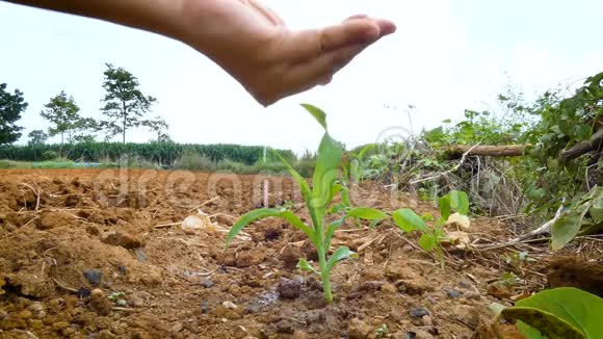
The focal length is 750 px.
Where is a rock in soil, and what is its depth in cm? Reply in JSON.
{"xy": [123, 240], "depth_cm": 80.9}
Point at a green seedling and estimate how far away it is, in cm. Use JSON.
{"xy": [317, 206], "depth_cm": 65.4}
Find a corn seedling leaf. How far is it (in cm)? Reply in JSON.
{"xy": [324, 175], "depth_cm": 65.1}
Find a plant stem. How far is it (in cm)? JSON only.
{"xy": [324, 276], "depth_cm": 63.4}
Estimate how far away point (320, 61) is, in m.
0.50
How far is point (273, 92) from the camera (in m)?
0.52
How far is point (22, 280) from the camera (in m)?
0.68
